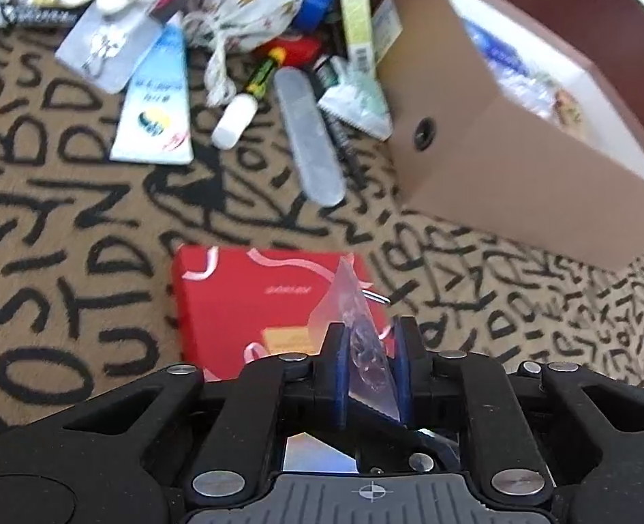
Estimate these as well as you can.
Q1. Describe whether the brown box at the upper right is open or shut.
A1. Open

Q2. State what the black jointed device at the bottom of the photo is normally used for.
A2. Gripping and picking up objects

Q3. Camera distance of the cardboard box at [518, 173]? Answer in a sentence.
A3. It's 35.4 cm away.

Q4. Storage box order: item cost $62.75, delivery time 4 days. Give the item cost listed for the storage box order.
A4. $62.75

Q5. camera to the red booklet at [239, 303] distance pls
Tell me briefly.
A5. Roughly 22.5 cm.

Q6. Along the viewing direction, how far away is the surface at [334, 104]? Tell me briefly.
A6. 38.2 cm or so.

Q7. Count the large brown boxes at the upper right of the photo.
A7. There is one large brown box.

